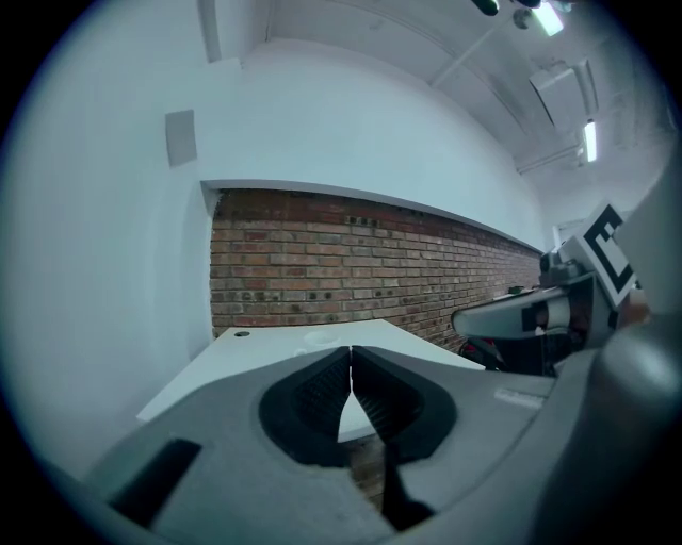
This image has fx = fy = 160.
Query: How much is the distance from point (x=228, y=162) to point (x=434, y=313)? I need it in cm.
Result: The distance is about 147.1 cm.
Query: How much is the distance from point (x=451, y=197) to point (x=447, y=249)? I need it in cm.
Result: The distance is about 38.5 cm.
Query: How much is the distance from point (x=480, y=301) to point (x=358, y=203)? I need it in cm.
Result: The distance is about 140.3 cm.
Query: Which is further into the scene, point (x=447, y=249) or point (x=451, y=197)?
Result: I think point (x=447, y=249).
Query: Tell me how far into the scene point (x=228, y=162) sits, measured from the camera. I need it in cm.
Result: 53.6 cm.
